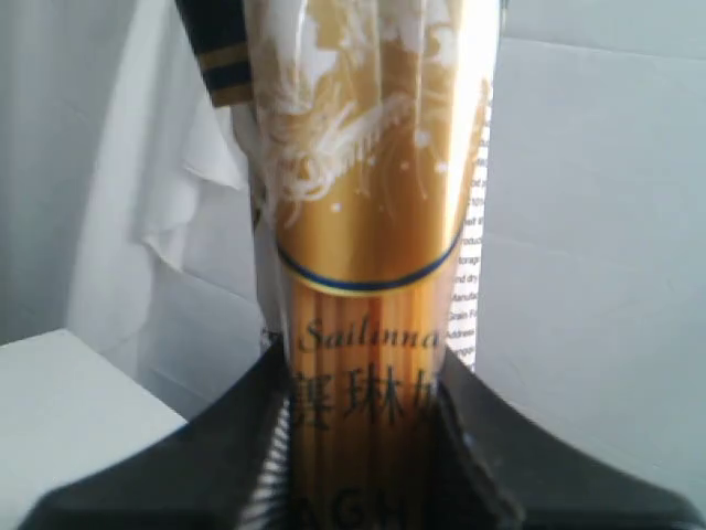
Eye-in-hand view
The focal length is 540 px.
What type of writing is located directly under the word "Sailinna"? Chinese characters
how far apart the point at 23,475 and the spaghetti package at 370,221 About 81.5 centimetres.
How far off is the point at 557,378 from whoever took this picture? About 80.7 centimetres.
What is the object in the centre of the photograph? The object in the centre is a package that appears to contain spaghetti.
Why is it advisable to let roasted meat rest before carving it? Resting roasted meat helps it to retain its juices when it is carved.
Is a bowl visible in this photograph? No, there is no bowl visible in this photograph.
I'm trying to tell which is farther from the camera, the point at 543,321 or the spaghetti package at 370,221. The point at 543,321.
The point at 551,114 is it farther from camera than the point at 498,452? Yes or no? Yes.
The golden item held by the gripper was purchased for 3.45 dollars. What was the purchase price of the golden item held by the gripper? The purchase price of the golden item was 3.45 dollars.
